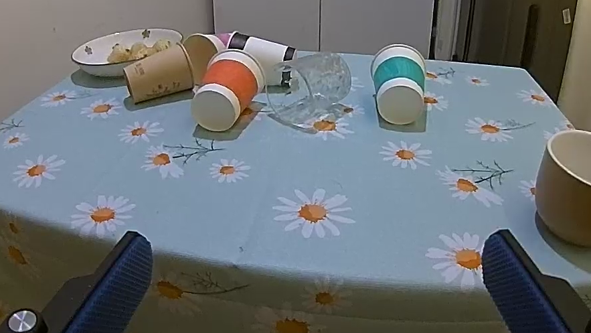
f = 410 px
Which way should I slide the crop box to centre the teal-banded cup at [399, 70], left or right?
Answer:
right
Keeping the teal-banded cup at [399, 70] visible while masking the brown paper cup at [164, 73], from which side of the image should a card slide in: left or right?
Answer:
left
